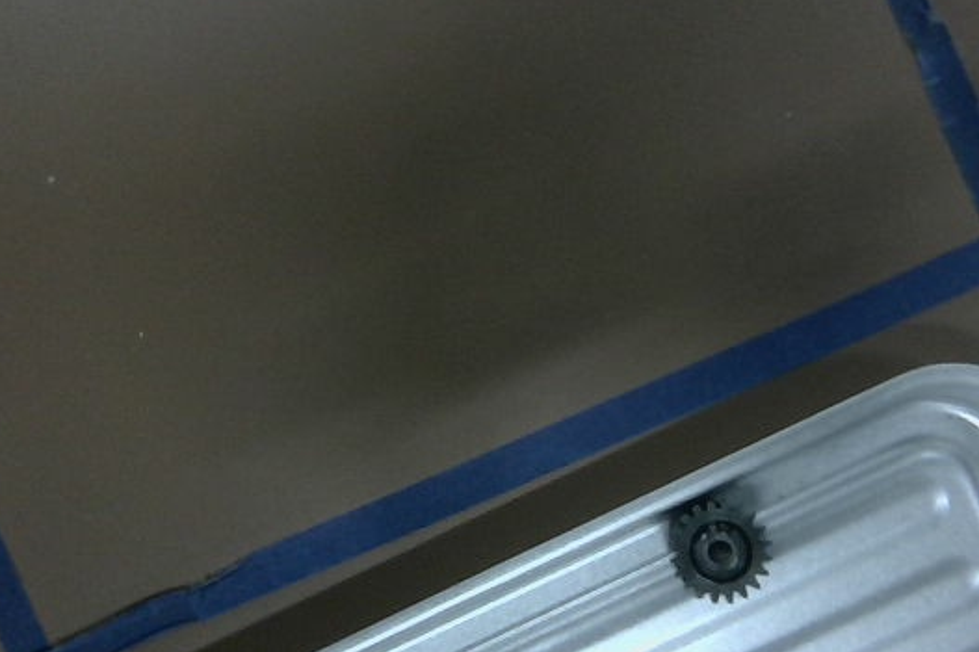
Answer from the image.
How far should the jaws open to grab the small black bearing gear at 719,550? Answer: approx. 1.8 cm
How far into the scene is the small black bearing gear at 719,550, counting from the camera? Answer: approx. 18.5 cm
